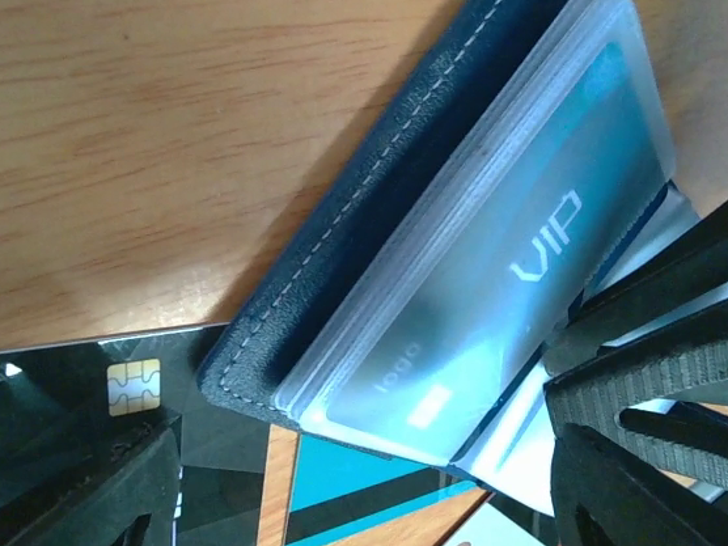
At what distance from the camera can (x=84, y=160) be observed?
69 mm

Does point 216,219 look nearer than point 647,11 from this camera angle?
Yes

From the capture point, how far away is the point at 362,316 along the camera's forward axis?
0.297 feet

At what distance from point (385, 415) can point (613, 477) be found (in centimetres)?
4.3

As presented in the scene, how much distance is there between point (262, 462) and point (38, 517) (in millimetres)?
55

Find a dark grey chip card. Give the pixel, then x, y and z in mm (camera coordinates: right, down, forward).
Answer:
(104, 393), at (-44, 20, 86)

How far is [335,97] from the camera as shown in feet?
0.274

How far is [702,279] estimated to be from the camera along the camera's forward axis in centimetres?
12.3

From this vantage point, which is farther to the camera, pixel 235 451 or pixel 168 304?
pixel 235 451

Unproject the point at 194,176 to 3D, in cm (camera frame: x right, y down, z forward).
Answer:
(-2.6, -1.5, 7.8)

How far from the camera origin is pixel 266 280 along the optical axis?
0.092 meters

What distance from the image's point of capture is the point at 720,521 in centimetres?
6.2

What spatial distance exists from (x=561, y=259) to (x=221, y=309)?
0.239 ft

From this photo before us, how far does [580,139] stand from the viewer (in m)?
0.098

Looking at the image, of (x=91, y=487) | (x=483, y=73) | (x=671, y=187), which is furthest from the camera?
(x=671, y=187)

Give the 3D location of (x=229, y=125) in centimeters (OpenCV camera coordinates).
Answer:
(-2.0, -2.2, 7.7)

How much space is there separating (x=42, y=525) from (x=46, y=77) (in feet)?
0.181

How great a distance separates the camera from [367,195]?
9.2 cm
